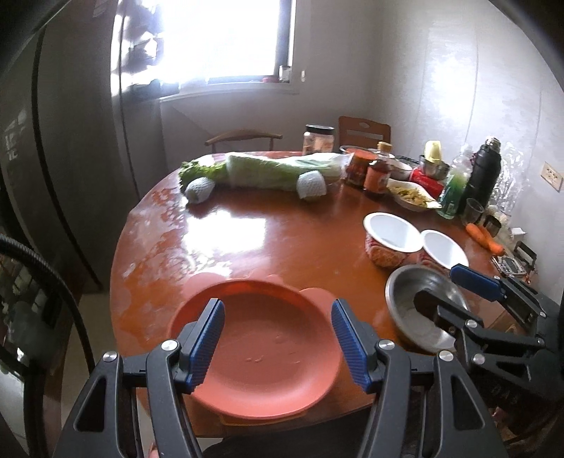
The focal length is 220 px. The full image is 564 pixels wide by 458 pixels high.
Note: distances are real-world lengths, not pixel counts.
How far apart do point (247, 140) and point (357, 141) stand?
0.73 m

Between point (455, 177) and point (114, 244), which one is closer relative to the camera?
point (455, 177)

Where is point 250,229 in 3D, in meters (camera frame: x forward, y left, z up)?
(0.388, 0.053, 0.031)

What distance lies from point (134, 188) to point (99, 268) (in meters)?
0.57

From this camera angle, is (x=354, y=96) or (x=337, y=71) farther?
(x=354, y=96)

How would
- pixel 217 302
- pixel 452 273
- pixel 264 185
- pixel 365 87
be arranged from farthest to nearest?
pixel 365 87 > pixel 264 185 > pixel 452 273 > pixel 217 302

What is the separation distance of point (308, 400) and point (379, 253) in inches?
9.79

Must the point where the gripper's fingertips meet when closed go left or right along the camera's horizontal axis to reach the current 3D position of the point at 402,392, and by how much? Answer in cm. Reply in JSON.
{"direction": "right", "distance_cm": 3.9}

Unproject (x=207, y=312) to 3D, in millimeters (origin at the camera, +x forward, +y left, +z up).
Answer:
(99, 36, -33)

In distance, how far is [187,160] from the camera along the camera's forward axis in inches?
50.72

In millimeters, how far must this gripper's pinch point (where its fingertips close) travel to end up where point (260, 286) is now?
90

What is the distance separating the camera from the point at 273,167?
46.1 cm

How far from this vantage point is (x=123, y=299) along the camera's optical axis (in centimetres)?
24.4

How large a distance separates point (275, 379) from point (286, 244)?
228mm

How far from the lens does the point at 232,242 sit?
0.36 meters

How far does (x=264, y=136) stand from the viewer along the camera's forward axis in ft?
4.14

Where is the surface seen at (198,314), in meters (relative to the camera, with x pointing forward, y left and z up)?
(0.194, 0.079, -0.067)

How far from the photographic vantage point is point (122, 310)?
0.758ft

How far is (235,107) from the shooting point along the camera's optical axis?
1.17 m

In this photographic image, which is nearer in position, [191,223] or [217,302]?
[217,302]

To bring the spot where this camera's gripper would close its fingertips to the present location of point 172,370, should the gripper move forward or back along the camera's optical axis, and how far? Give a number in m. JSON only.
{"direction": "back", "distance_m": 0.067}

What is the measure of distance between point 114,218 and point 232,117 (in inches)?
36.99

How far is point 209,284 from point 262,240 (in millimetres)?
170

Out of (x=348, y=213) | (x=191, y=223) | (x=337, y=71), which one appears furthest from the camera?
(x=337, y=71)

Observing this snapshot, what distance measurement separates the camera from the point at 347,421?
0.536ft

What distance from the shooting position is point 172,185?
52.7 centimetres

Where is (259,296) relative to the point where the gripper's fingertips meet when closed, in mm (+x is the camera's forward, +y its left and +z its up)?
(88, 21, -17)
